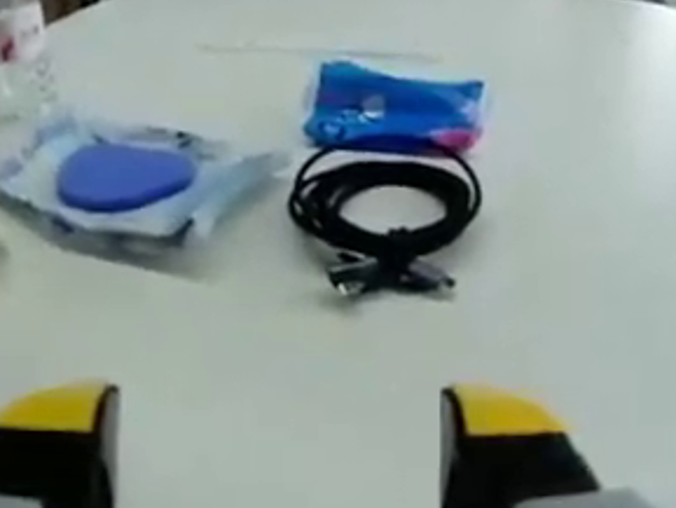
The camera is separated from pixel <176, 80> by 18.3 in.
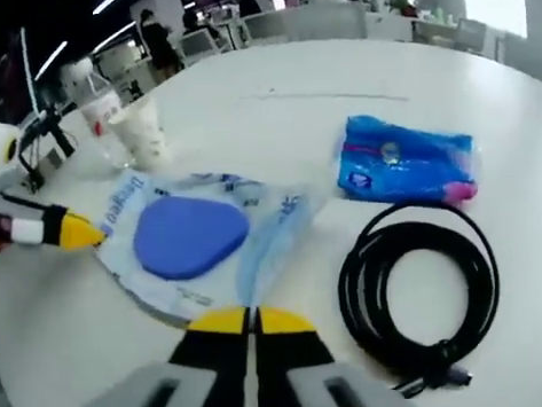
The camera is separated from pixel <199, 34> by 83.2 in.
